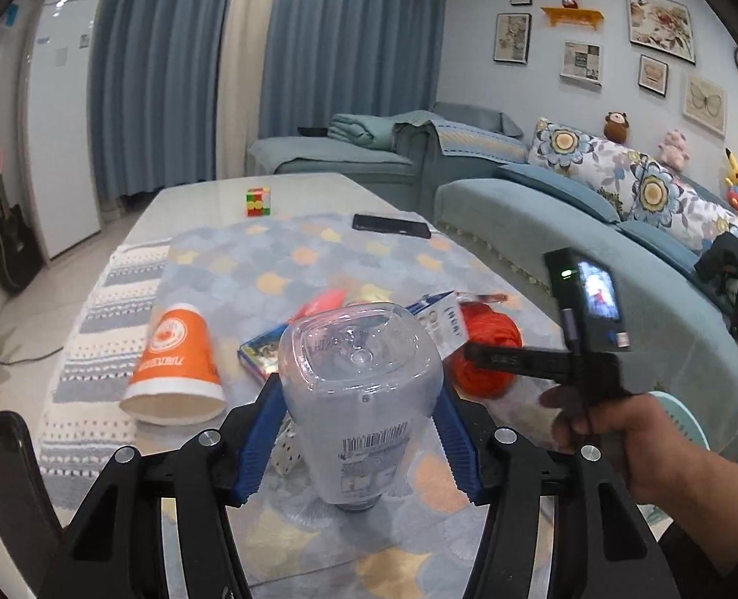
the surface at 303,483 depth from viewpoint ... 8 inches.
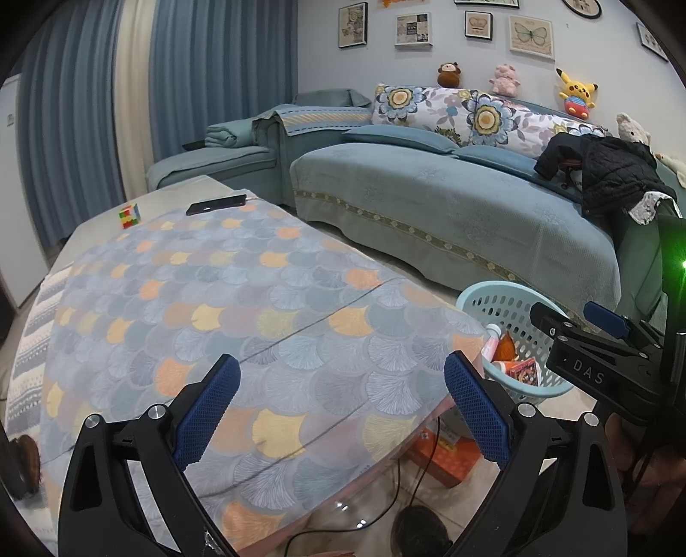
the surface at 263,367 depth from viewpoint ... 9 inches.
